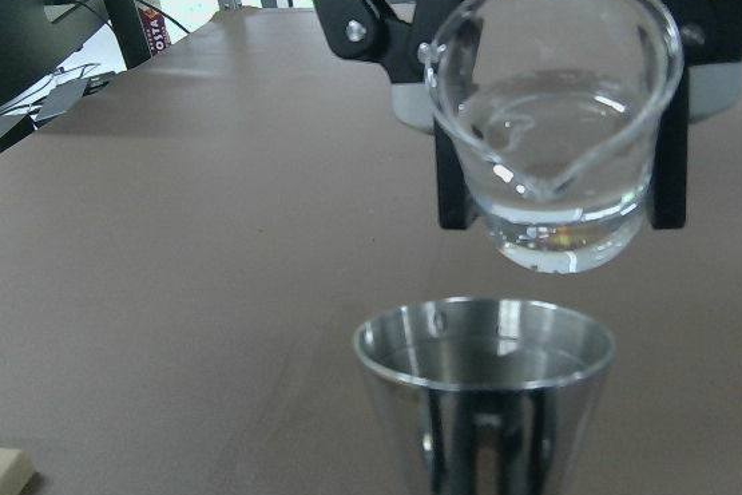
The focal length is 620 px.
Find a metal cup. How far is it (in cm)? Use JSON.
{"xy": [476, 455], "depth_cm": 13.2}
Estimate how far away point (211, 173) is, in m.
0.599
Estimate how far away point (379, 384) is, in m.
0.136
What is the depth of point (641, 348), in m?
0.366
